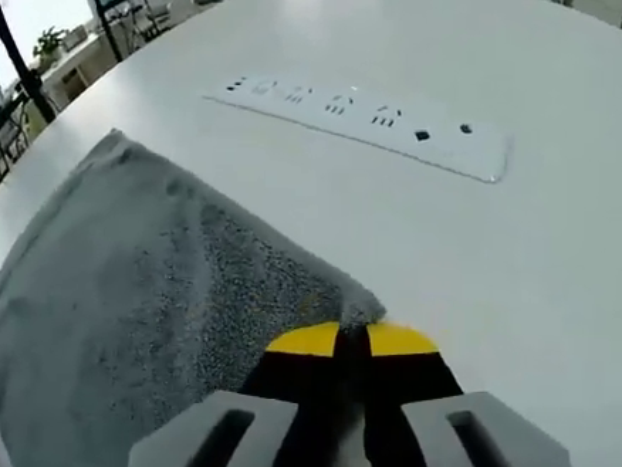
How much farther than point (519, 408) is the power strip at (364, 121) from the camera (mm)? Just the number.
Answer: 114
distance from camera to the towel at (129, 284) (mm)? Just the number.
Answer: 152
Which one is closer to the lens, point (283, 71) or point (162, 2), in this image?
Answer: point (283, 71)
